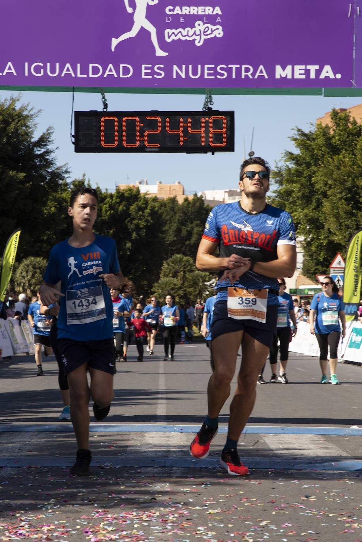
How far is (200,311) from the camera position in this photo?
43.9 metres

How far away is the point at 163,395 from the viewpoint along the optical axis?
1180 centimetres

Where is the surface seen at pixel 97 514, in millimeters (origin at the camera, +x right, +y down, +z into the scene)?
(-450, 1306, 4273)

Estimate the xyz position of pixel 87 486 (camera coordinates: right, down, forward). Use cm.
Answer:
(-58, 134, 496)

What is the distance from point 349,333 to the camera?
20812 mm

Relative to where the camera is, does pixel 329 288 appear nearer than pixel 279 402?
No

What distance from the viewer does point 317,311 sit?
14.1 m

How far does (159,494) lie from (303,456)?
1.79m

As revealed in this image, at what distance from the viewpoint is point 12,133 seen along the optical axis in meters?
35.8

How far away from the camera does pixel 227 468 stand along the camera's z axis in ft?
17.5

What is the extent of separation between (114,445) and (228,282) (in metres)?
2.06

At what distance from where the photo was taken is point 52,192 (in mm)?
38469

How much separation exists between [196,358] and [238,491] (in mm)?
18526

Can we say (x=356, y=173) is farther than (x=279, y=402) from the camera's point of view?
Yes

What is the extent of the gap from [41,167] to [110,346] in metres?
32.5

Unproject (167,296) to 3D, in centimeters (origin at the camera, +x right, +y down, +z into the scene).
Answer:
(-37, 71, 2236)

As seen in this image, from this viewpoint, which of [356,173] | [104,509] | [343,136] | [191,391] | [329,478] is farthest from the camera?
[343,136]

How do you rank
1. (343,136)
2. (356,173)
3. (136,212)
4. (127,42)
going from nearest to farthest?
(127,42), (356,173), (343,136), (136,212)

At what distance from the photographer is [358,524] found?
414 cm

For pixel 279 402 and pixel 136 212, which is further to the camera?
pixel 136 212

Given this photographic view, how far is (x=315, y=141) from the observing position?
166 ft

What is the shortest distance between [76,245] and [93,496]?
6.05 ft

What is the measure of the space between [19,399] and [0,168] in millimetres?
25276
